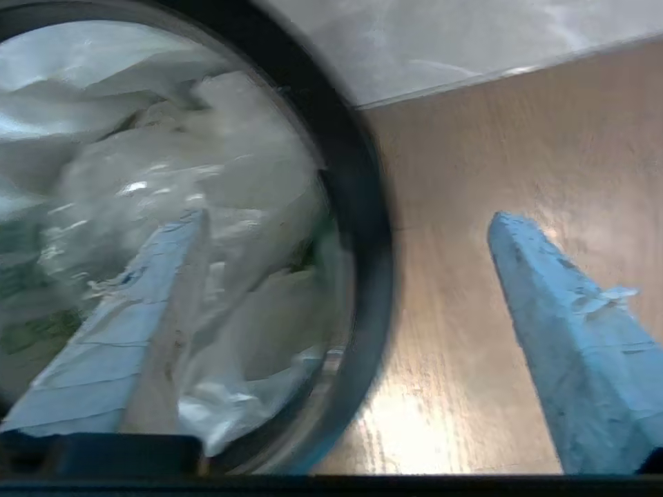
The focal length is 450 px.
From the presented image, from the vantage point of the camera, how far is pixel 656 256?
0.467 metres

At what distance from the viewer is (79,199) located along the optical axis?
0.570 ft

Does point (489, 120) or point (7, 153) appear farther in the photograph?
point (489, 120)

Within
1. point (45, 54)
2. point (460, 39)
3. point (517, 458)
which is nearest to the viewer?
point (45, 54)

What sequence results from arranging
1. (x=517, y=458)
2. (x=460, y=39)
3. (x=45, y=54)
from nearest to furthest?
(x=45, y=54) < (x=460, y=39) < (x=517, y=458)

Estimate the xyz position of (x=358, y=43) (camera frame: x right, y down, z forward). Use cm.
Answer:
(2.5, -19.7, 43.1)

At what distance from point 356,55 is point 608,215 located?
11.83 inches

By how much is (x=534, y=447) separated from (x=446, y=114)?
1.265 feet

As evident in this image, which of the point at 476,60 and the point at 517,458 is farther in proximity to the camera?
the point at 517,458

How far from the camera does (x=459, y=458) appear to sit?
0.523 metres

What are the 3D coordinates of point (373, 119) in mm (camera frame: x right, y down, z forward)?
(42, -129, 449)

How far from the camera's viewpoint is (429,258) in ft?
1.550

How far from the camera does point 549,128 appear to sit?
44.2 cm

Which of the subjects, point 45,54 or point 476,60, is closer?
point 45,54

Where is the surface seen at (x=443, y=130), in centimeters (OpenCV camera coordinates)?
(11.1, -11.7, 44.7)

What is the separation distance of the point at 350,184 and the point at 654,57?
0.435m

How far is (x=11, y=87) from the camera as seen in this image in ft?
0.558

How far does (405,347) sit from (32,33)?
16.93 inches

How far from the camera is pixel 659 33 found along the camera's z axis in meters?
0.420

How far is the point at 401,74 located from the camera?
43.6 centimetres

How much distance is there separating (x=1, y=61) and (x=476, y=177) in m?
0.398

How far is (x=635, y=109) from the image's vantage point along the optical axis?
43.6 centimetres

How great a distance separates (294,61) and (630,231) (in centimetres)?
45.5
